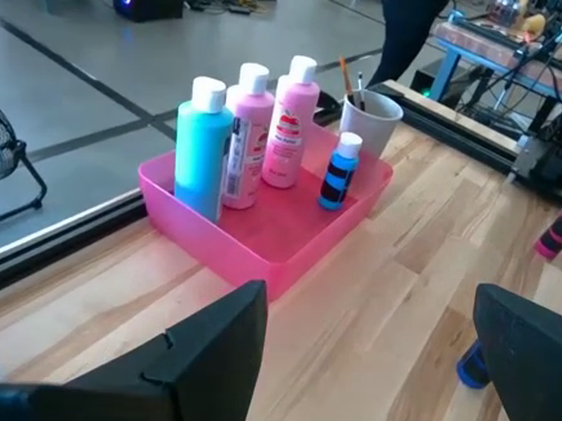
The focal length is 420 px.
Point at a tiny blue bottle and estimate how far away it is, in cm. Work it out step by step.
Pixel: (340, 169)
Edges: (326, 210), (353, 133)
Size in pixels = sqrt((353 - 326)^2 + (210 - 133)^2) = 82 px
Real size: about 10.5 cm
Depth = focal length * real size / size in pixels = 420 * 10.5 / 82 = 53.8 cm
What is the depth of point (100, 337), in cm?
33.9
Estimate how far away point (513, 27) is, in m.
1.855
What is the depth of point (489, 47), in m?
1.607
